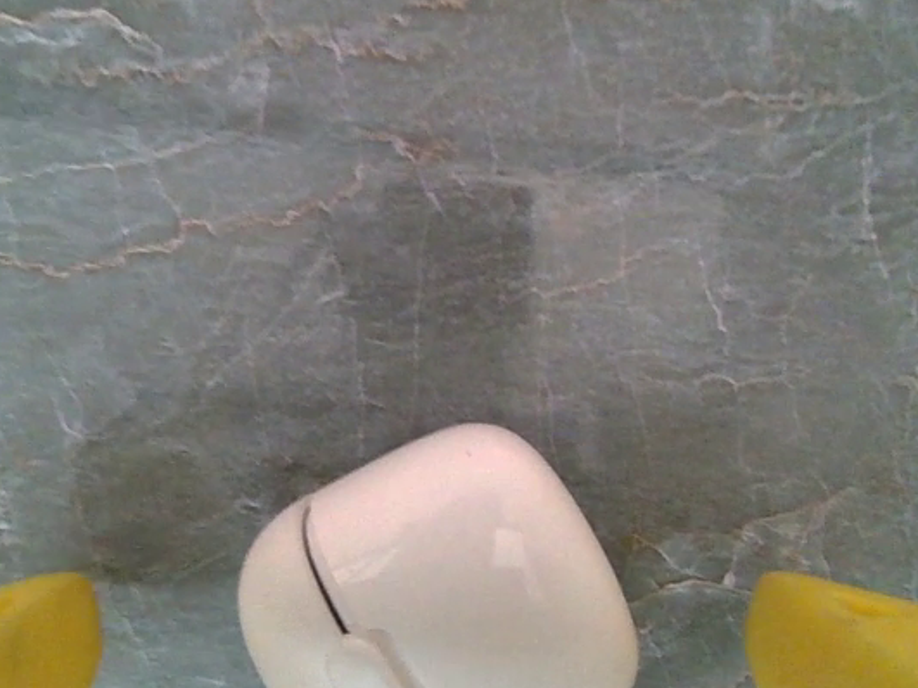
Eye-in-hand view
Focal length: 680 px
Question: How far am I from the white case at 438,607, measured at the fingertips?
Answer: 13 mm

